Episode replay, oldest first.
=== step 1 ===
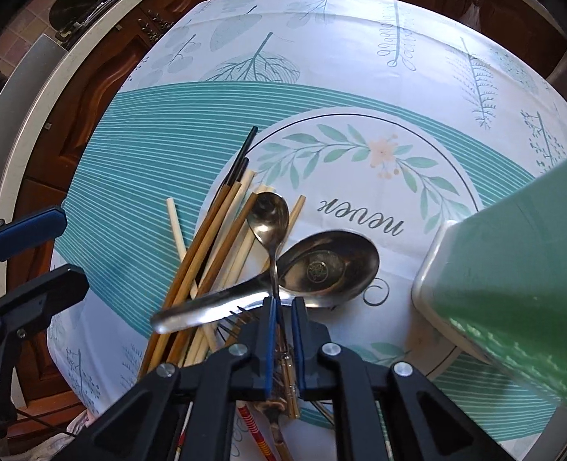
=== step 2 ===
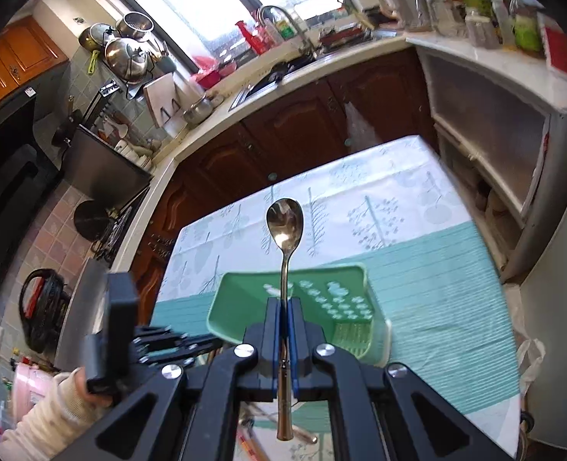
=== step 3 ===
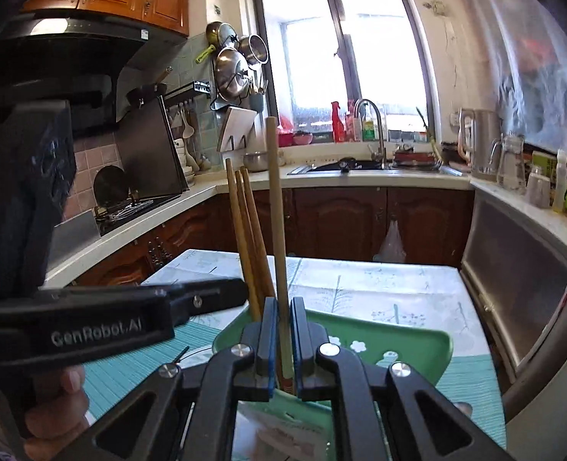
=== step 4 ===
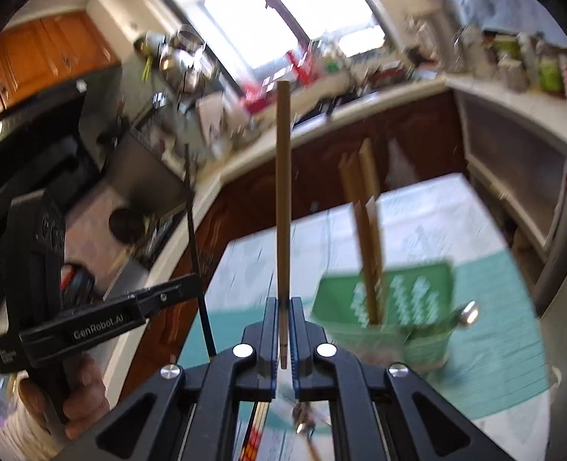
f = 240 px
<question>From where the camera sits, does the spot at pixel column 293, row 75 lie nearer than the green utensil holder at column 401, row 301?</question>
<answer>nope</answer>
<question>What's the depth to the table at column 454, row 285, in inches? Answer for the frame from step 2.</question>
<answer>8.1</answer>
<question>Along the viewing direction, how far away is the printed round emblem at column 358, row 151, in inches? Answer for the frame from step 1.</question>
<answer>5.2</answer>
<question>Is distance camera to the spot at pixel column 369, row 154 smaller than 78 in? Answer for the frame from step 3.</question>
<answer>yep</answer>
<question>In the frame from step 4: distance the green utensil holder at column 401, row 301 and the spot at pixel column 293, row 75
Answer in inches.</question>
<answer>56.9</answer>
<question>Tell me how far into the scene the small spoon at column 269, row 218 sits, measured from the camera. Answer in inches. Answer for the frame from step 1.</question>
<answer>5.1</answer>
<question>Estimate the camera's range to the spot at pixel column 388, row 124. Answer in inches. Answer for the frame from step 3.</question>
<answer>47.6</answer>
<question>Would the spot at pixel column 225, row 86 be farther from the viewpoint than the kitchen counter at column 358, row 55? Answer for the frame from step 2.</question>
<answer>yep</answer>
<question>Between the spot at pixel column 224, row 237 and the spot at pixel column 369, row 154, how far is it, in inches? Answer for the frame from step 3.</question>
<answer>34.8</answer>
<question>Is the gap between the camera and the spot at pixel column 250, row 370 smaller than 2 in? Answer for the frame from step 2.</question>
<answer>nope</answer>
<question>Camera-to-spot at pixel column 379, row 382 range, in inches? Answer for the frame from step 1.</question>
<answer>2.4</answer>
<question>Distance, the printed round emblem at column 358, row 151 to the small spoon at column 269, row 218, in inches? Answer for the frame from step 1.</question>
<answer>2.7</answer>
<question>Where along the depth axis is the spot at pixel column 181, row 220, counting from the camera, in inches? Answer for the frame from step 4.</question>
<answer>32.0</answer>
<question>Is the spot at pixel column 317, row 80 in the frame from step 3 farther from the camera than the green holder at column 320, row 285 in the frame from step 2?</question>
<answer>yep</answer>
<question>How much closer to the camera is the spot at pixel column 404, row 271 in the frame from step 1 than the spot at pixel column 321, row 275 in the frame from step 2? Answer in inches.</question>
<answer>2.0</answer>
